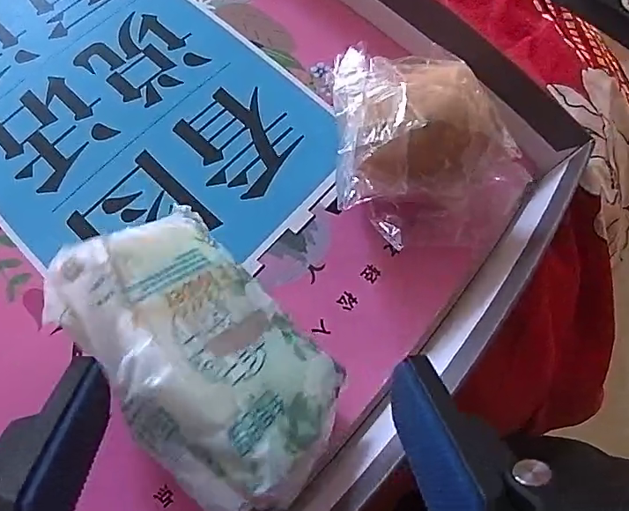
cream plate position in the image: No cream plate visible.
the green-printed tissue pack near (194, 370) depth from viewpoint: 121 millimeters.
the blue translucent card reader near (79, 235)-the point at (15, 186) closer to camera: Not in view.
